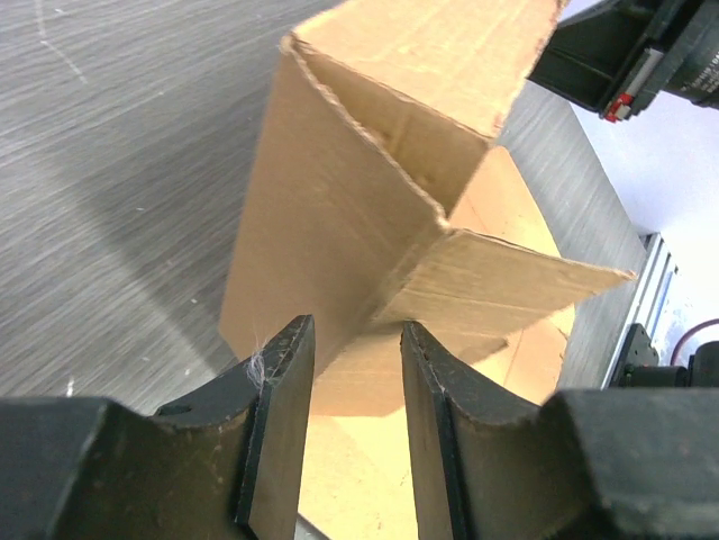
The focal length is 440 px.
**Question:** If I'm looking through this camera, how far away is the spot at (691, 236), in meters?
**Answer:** 0.704 meters

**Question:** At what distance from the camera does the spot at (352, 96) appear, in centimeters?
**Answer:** 11.4 centimeters

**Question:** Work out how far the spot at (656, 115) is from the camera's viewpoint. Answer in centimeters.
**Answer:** 62.6 centimeters

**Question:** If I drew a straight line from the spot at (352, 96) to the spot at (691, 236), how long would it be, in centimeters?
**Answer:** 79.8 centimeters

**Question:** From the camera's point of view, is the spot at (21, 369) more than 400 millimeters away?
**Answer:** nope

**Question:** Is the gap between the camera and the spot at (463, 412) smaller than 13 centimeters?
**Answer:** yep

